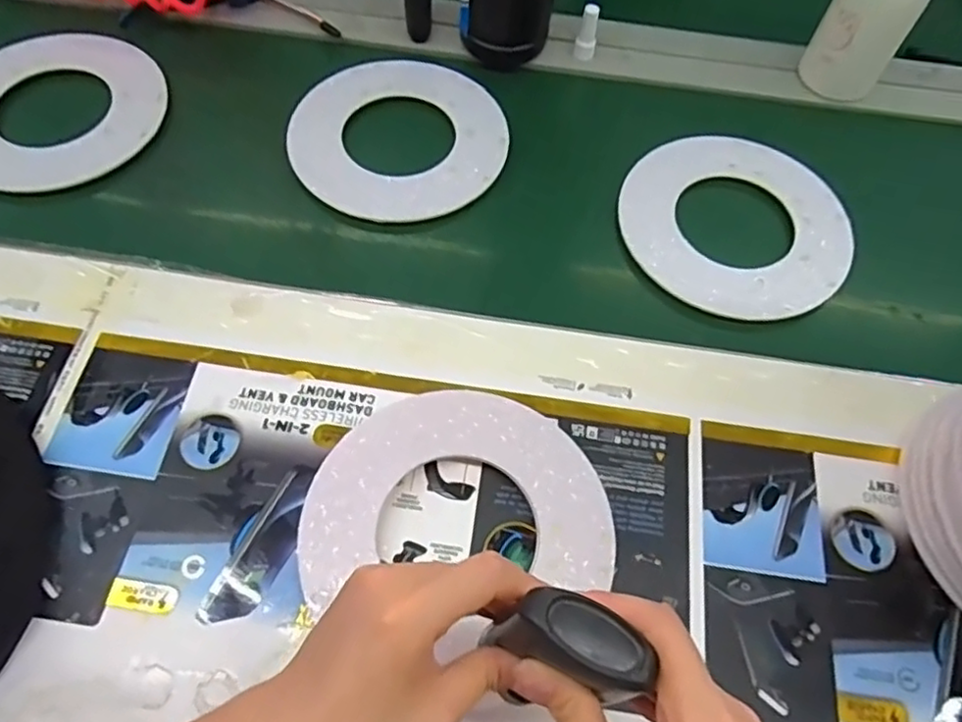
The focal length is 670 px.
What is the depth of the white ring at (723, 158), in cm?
57.1
